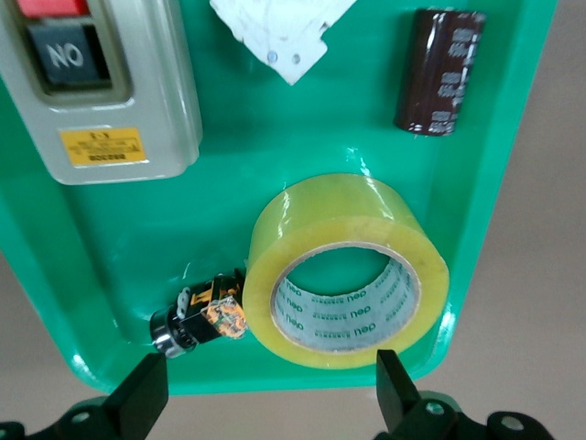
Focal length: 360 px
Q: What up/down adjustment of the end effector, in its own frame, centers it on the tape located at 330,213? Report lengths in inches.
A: Up 2.6 inches
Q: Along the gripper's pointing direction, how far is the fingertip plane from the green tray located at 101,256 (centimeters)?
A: Approximately 5.9 centimeters
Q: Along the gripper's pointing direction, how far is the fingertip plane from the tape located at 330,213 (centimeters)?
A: Approximately 0.8 centimeters
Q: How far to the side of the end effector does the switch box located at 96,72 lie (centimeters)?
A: Left 5.8 centimeters
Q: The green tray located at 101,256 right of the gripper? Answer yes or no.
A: No
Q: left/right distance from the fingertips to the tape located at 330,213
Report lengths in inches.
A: Right 1.1 inches
